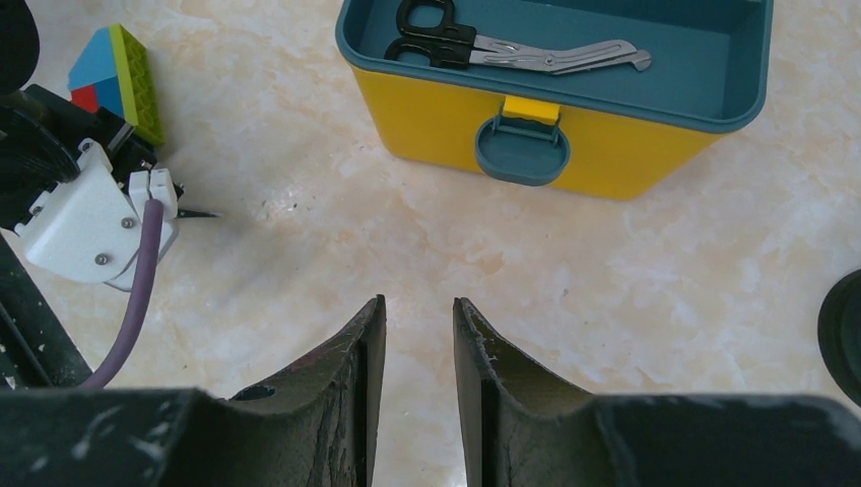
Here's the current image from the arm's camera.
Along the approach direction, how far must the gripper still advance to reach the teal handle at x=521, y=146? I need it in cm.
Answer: about 10.8 centimetres
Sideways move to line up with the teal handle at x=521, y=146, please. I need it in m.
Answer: 0.052 metres right
